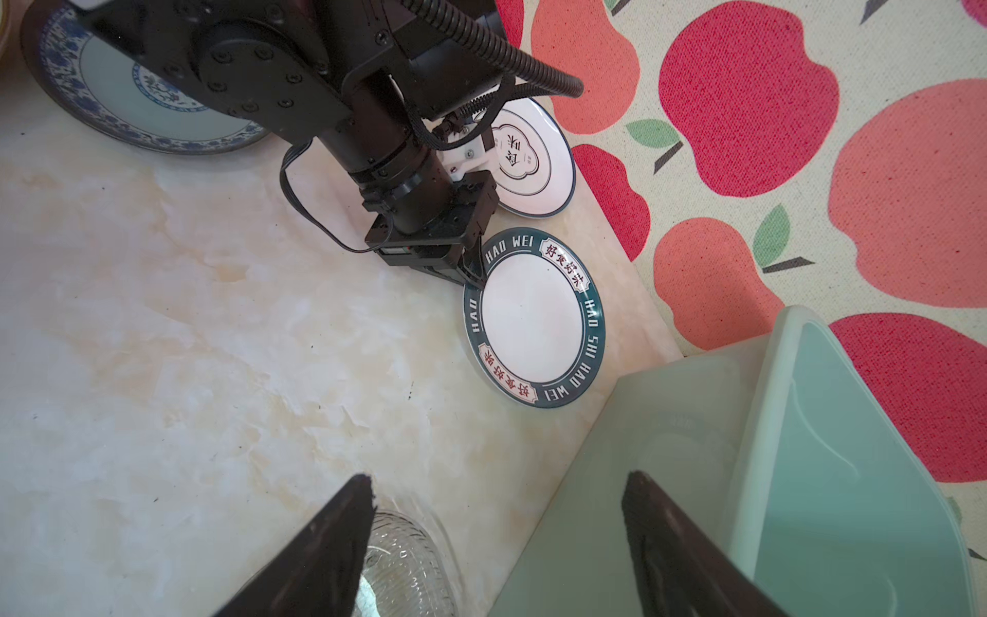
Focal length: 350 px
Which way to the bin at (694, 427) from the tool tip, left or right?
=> right
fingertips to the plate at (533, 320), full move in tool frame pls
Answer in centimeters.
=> 4.3 to the right / 10.7 down / 26.4 forward
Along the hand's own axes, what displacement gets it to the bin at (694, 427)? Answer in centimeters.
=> 14.8 to the right / 11.0 down / 12.4 forward
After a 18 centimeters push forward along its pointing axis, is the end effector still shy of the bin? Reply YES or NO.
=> NO.
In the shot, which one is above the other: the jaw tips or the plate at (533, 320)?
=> The plate at (533, 320).
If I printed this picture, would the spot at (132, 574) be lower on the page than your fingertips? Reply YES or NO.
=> YES.
